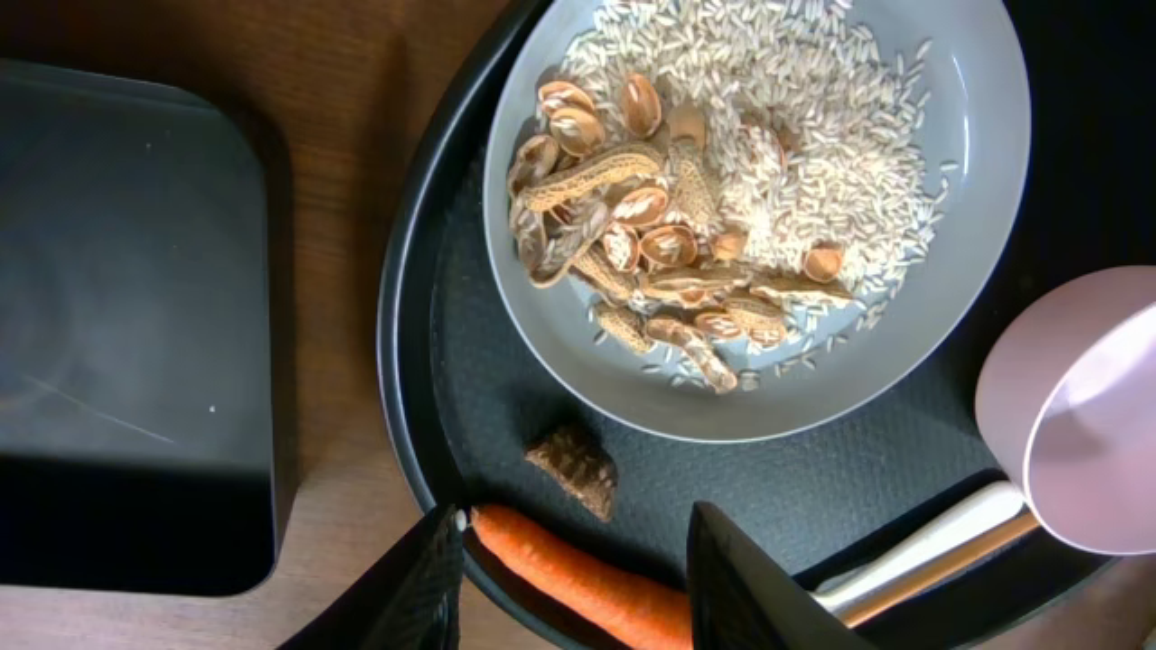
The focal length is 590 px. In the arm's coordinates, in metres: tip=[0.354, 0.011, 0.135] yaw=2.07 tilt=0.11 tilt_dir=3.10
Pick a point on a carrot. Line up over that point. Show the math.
Carrot: pixel (636, 607)
Spot straight below the gripper: (557, 290)
Gap right in the image ≈ 0.034 m
Gap up in the image ≈ -0.148 m
Image right, in the arm's axes = (cos(yaw), sin(yaw)) = (cos(2.07), sin(2.07)) = (-0.479, 0.878)
Image up, in the arm's axes = (-sin(yaw), cos(yaw)) = (-0.878, -0.479)
Move = gap right * image right + gap up * image up = 0.034 * (-0.479, 0.878) + (-0.148) * (-0.878, -0.479) = (0.114, 0.101) m
Target = tip + move = (0.354, 0.011) + (0.114, 0.101) = (0.468, 0.112) m
Length of the move = sqrt(0.114^2 + 0.101^2) = 0.152 m
Already lined up (within 0.02 m)? 0.152 >= 0.02, so no
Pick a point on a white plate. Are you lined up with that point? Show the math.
White plate: pixel (978, 127)
Spot straight below the gripper: (557, 290)
Gap right in the image ≈ 0.147 m
Gap up in the image ≈ 0.060 m
Image right, in the arm's axes = (cos(yaw), sin(yaw)) = (cos(2.07), sin(2.07)) = (-0.479, 0.878)
Image up, in the arm's axes = (-sin(yaw), cos(yaw)) = (-0.878, -0.479)
Move = gap right * image right + gap up * image up = 0.147 * (-0.479, 0.878) + 0.060 * (-0.878, -0.479) = (-0.123, 0.100) m
Target = tip + move = (0.354, 0.011) + (-0.123, 0.100) = (0.231, 0.111) m
Length of the move = sqrt((-0.123)^2 + 0.100^2) = 0.159 m
Lined up (within 0.02 m)? 0.159 >= 0.02, so no
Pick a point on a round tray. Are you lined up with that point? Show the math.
Round tray: pixel (828, 490)
Spot straight below the gripper: (557, 290)
Gap right in the image ≈ 0.126 m
Gap up in the image ≈ -0.102 m
Image right, in the arm's axes = (cos(yaw), sin(yaw)) = (cos(2.07), sin(2.07)) = (-0.479, 0.878)
Image up, in the arm's axes = (-sin(yaw), cos(yaw)) = (-0.878, -0.479)
Move = gap right * image right + gap up * image up = 0.126 * (-0.479, 0.878) + (-0.102) * (-0.878, -0.479) = (0.029, 0.159) m
Target = tip + move = (0.354, 0.011) + (0.029, 0.159) = (0.383, 0.170) m
Length of the move = sqrt(0.029^2 + 0.159^2) = 0.162 m
Lined up (within 0.02 m)? 0.162 >= 0.02, so no
